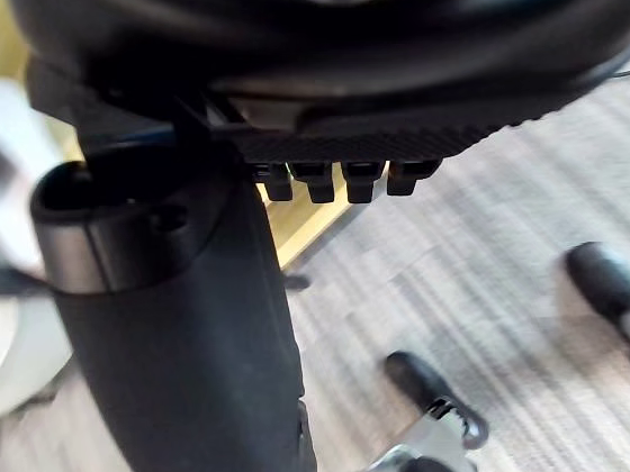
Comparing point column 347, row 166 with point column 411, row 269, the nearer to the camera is point column 347, row 166.
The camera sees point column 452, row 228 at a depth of 58.1 centimeters.
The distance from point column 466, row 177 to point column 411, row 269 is 18.6 centimeters.
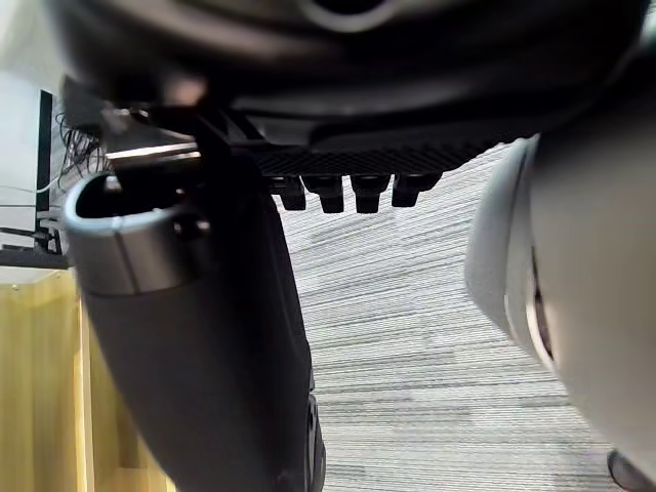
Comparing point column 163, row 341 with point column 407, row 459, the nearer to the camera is point column 163, row 341.
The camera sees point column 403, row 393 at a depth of 58.6 centimeters.
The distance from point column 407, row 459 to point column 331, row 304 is 32.1 centimeters.
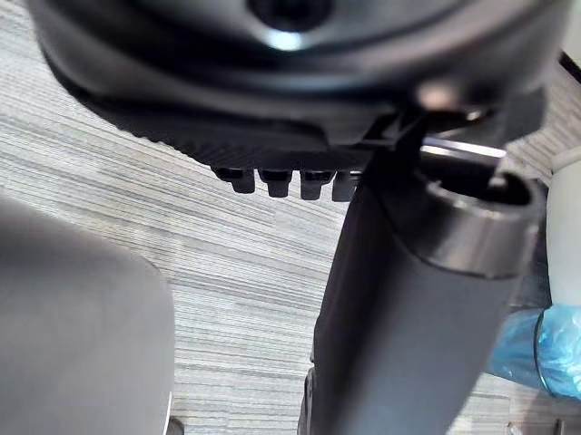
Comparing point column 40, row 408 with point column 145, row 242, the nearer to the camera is point column 40, row 408.
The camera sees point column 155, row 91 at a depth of 4.7 centimeters.
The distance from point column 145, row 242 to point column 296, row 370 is 39.8 centimeters.
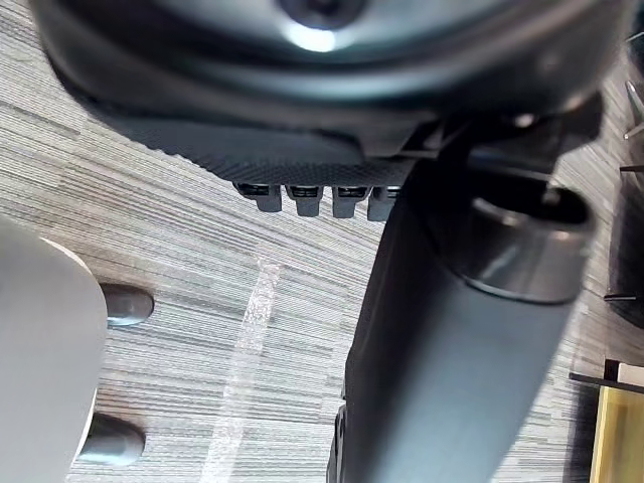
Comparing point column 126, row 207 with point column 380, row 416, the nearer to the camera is point column 380, row 416.
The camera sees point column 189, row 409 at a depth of 52.7 centimeters.
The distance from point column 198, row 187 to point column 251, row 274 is 18.3 centimeters.
